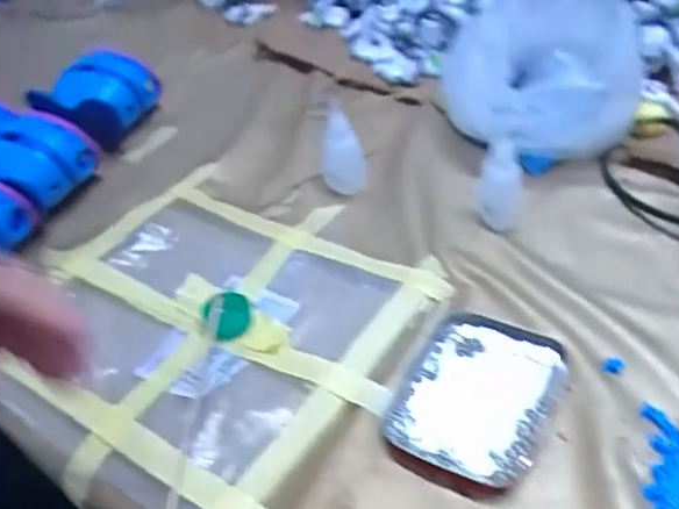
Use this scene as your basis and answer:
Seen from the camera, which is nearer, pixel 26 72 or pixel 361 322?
pixel 361 322

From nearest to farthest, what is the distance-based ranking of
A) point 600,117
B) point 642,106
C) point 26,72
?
point 600,117 < point 642,106 < point 26,72

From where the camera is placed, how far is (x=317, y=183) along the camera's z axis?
0.560 metres

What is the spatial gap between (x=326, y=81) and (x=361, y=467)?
1.433 ft

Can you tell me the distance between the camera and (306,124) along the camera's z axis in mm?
606

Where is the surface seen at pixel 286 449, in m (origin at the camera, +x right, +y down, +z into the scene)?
(-0.029, 0.107, 0.380)

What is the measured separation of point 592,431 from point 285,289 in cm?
21.8

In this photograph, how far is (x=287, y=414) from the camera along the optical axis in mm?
398

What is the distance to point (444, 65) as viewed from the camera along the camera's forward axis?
2.253 feet

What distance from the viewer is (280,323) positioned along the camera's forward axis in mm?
450

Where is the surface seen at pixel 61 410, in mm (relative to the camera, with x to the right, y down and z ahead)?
(-165, 93, 415)

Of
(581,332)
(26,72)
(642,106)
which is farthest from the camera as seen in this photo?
(26,72)

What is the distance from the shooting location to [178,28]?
30.90 inches

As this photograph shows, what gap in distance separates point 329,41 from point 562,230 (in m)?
0.331

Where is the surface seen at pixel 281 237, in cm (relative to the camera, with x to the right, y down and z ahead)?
(-4.2, -1.2, 50.7)

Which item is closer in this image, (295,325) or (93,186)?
(295,325)

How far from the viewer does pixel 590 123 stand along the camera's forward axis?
50.7cm

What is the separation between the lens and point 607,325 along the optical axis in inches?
16.48

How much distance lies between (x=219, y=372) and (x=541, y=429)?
0.191 metres

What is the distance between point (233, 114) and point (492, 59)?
291mm

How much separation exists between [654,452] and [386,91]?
41.6cm

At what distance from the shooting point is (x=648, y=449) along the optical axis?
359mm

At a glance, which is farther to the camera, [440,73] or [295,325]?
[440,73]
